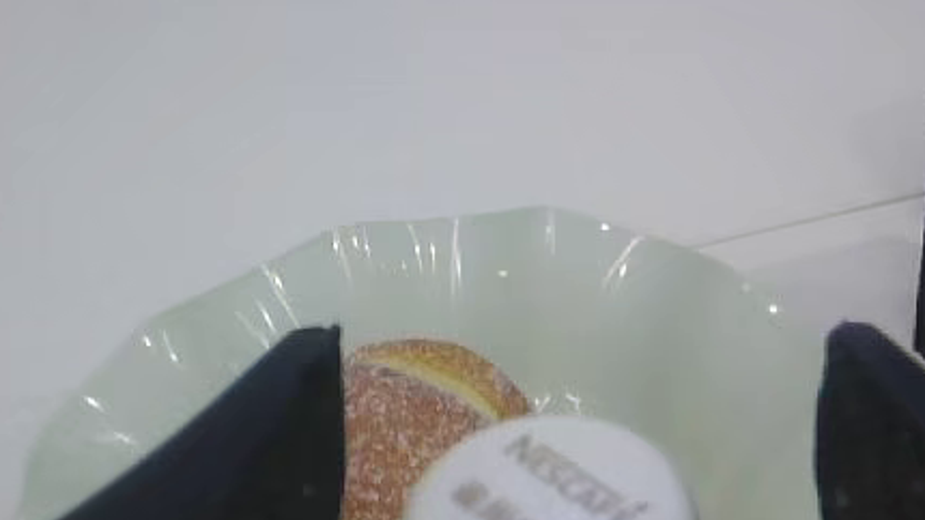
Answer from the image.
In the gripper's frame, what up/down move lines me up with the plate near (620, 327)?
11.6 cm down
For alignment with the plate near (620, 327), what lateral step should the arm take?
1.5 cm right
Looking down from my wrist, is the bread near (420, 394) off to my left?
yes
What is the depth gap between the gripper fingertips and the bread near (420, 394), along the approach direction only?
13.3 cm
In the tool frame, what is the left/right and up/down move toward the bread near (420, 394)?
4.1 cm left, 9.4 cm down
